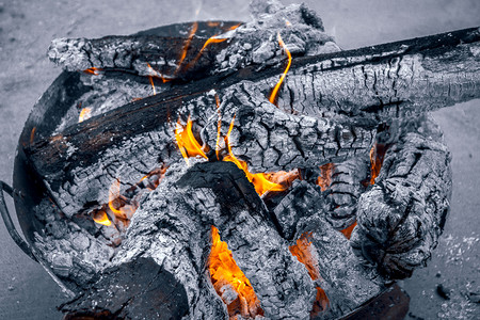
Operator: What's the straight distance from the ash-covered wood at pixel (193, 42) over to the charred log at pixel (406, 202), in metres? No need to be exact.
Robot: 0.32 m
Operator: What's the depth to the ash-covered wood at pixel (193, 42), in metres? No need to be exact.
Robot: 0.66 m
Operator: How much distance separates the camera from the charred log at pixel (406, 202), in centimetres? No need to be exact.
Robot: 54 cm
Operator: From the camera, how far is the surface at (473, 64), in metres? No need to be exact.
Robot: 0.56 m
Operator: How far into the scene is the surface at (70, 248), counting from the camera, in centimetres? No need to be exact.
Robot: 60 cm
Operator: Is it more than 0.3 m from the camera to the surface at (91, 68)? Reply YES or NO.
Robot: YES
